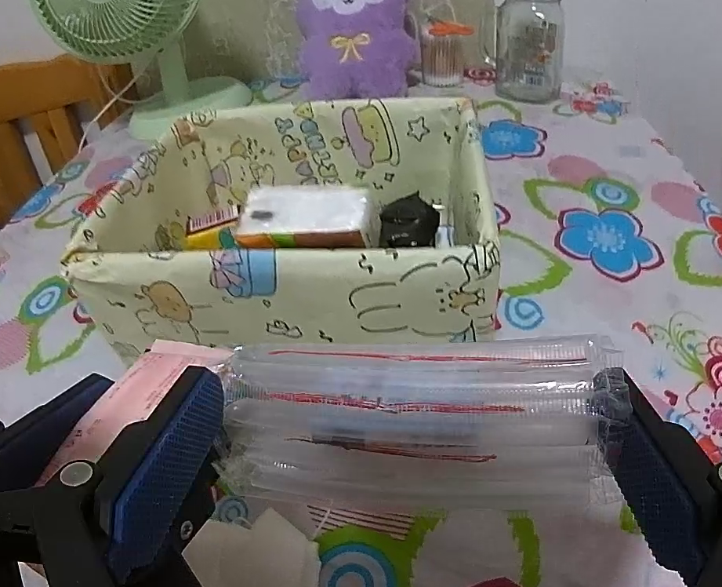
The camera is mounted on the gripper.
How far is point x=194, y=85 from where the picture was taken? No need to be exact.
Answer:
It's 60 centimeters away.
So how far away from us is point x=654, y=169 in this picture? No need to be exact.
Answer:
It's about 37 centimeters away.
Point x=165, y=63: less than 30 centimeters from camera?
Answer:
Nope
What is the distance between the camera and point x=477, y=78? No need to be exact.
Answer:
Its depth is about 58 centimeters.
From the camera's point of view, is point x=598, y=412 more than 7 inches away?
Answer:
Nope
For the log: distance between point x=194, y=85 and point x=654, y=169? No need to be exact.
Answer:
Close to 58 centimeters.
